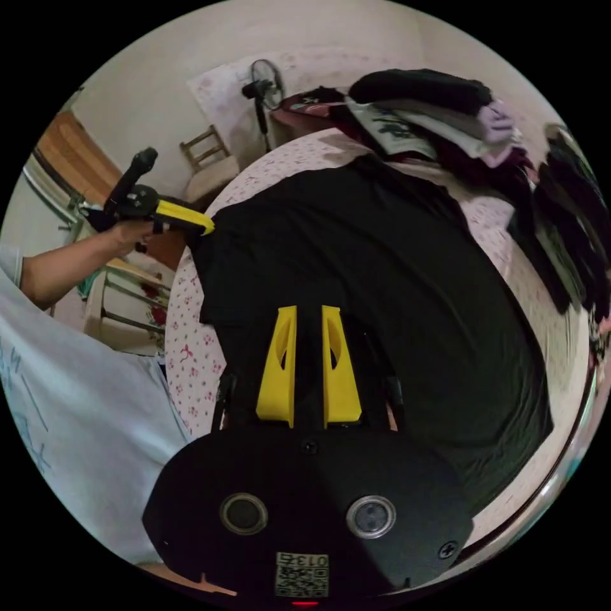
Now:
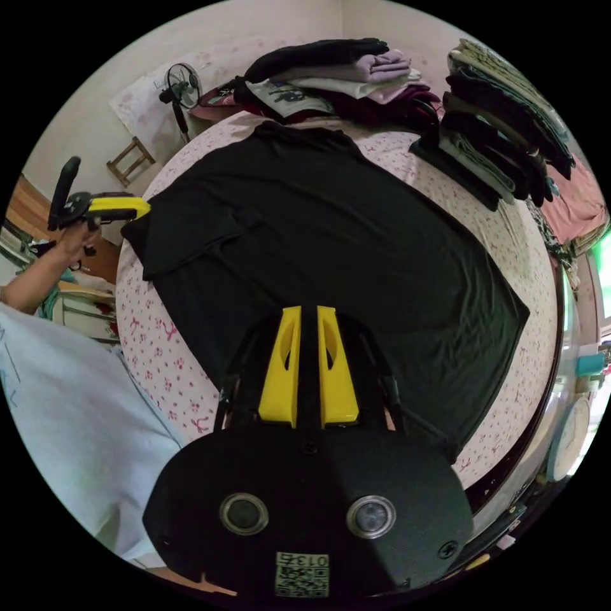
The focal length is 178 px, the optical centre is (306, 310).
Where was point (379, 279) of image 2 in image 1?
[453, 396]
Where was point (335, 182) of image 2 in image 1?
[440, 263]
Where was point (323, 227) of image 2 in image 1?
[420, 325]
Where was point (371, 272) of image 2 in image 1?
[450, 388]
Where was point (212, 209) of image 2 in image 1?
[299, 256]
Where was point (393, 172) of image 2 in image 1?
[492, 258]
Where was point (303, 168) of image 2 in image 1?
[408, 232]
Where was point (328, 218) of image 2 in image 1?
[428, 315]
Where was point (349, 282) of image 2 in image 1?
[428, 395]
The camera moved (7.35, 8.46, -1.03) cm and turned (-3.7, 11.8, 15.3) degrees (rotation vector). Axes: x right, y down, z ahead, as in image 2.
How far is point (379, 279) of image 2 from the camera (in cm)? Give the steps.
Match in image 1: (453, 396)
Lens distortion: too large to triangulate
Estimated depth: about 20.7 cm
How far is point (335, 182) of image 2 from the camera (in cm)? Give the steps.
Match in image 1: (440, 263)
Lens distortion: too large to triangulate
Estimated depth: about 24.5 cm
